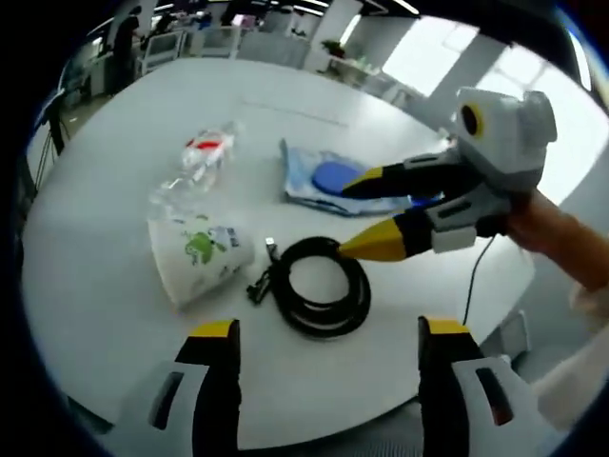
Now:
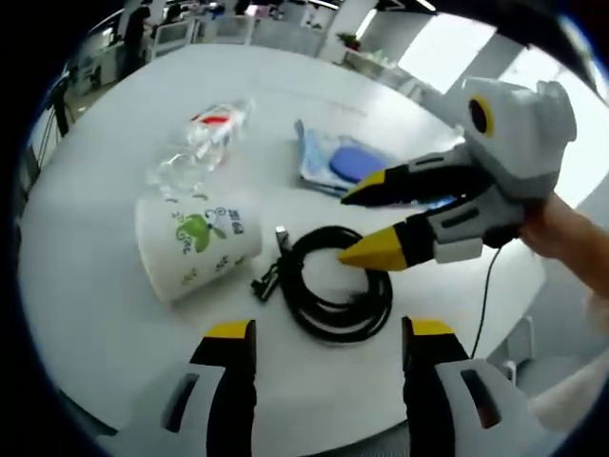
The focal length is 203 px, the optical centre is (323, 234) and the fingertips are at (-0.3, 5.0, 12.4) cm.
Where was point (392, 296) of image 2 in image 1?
[371, 294]
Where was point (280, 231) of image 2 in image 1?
[269, 243]
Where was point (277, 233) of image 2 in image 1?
[267, 245]
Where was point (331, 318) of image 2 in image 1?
[317, 316]
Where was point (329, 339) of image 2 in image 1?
[316, 335]
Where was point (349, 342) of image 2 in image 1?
[334, 337]
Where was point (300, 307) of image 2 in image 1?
[289, 308]
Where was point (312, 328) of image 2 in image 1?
[301, 326]
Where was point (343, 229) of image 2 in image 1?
[326, 239]
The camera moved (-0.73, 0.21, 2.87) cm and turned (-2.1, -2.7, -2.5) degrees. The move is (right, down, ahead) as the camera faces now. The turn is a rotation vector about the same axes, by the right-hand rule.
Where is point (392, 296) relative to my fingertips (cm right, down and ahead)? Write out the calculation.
Match in image 1: (371, 294)
Lens distortion: too large to triangulate
Estimated depth ≈ 18.4 cm
Right of the camera ≈ 6.8 cm
Down from the camera ≈ 6.1 cm
Offset = (right, down, depth) − fingertips = (6.8, 6.1, 18.4) − (-0.3, 5.0, 12.4) = (7.1, 1.1, 6.0) cm
Between the fingers? no
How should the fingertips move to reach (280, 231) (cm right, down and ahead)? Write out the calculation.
Match in image 1: (269, 243)
Lens distortion: small
Without the rotation = (269, 243) rotated by (2.1, 2.7, 2.5) degrees = (279, 233)
Disparity in y = 233 − 231 = 2 px, too small to triangulate
Estimated depth ≈ 16.4 cm
Right of the camera = (x − centre x) × depth ÷ focal length = (280 − 323) × 16.4 ÷ 203 = -3.5 cm
Down from the camera = (y − centre y) × depth ÷ focal length = (231 − 234) × 16.4 ÷ 203 = -0.2 cm
Offset = (right, down, depth) − fingertips = (-3.5, -0.2, 16.4) − (-0.3, 5.0, 12.4) = (-3.2, -5.2, 4.0) cm
Between the fingers? no
